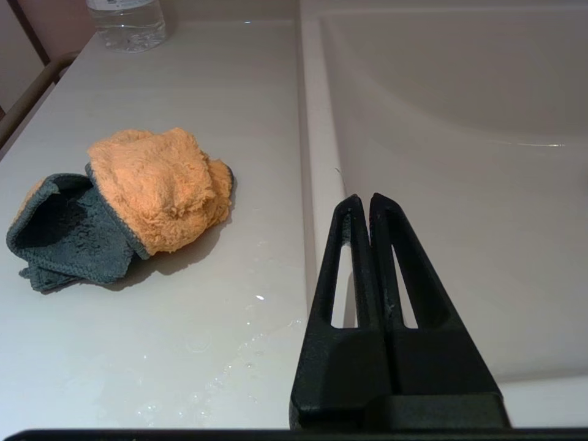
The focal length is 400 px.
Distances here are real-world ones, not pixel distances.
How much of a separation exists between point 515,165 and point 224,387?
32.6 cm

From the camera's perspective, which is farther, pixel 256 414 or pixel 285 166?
pixel 285 166

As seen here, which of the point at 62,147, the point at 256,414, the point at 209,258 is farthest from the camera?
the point at 62,147

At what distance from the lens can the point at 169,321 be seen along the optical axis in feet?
0.701

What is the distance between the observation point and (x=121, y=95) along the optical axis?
0.366 metres

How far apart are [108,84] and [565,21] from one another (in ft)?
1.394

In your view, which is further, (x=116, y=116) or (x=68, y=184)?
(x=116, y=116)

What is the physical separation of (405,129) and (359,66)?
73mm

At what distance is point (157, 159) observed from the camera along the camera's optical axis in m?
0.222

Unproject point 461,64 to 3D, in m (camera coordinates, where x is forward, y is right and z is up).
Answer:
(0.368, 0.161, 0.149)

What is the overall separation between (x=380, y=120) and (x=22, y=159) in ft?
0.952

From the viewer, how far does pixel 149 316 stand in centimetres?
21.6

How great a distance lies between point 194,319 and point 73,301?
0.223 ft

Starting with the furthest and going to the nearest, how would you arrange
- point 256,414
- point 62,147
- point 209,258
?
point 62,147
point 209,258
point 256,414

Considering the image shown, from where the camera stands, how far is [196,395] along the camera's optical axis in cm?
18.7

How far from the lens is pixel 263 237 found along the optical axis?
24.9 cm

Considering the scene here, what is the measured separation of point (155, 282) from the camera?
0.755 ft

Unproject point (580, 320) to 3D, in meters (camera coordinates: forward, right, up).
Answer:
(0.246, 0.191, -0.067)

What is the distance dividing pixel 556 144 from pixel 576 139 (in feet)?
0.082

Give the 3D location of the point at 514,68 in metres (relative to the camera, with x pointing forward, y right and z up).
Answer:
(0.366, 0.213, 0.148)

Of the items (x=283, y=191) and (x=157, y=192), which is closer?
(x=157, y=192)

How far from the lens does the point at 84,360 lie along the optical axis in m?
0.201

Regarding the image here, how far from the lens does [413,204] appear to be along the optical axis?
312 mm
